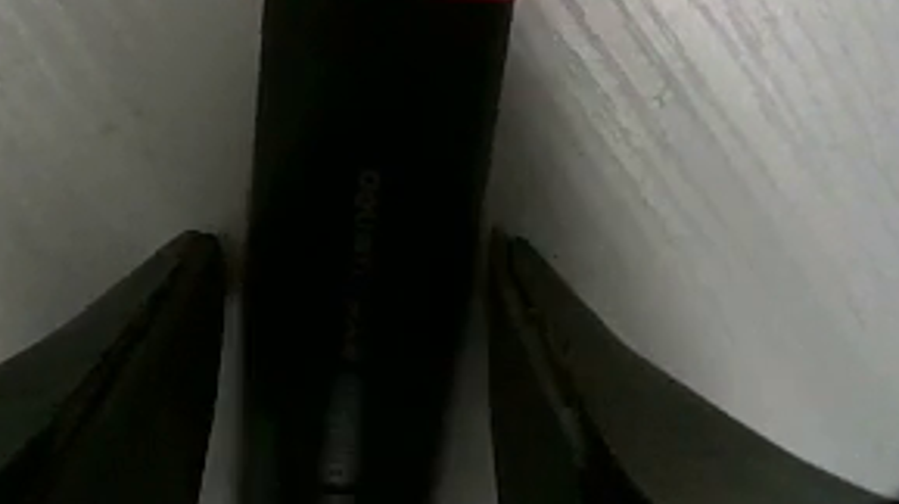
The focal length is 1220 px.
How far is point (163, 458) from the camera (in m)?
0.111
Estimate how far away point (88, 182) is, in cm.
14.9
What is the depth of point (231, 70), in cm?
14.6
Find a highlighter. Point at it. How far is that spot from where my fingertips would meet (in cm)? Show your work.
Where the fingertips would meet: at (353, 263), depth ≈ 14.9 cm
Highlighter: at (387, 14), depth ≈ 13.0 cm
Forward = object depth - fingertip depth = 13.0 - 14.9 = -1.9 cm
Right of the fingertips ≈ 0.4 cm
Down from the fingertips ≈ -2.9 cm
Distance = √(forward² + right² + down²) = √((-1.9)² + 0.4² + (-2.9)²) = 3.5 cm
